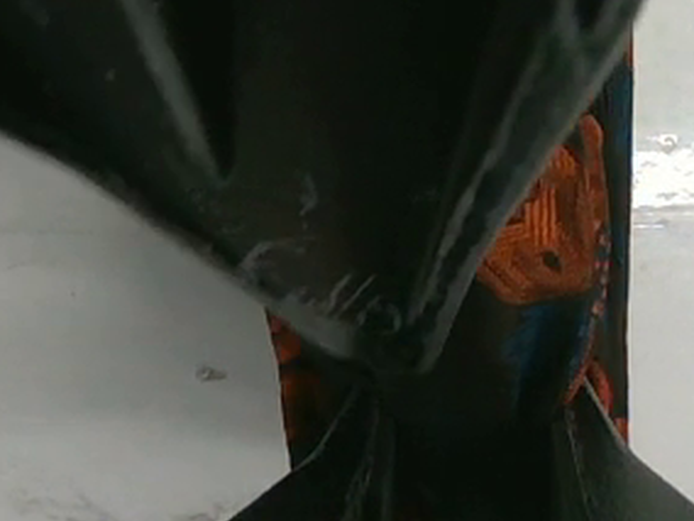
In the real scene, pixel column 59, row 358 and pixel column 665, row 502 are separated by 119 millimetres, point to point.
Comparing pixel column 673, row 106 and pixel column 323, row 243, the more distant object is pixel column 673, row 106.
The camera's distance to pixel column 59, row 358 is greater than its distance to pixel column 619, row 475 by 80 millimetres.
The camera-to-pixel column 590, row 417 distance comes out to 116 millimetres.
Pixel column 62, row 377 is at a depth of 178 millimetres.
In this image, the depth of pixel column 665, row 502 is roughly 89 millimetres.
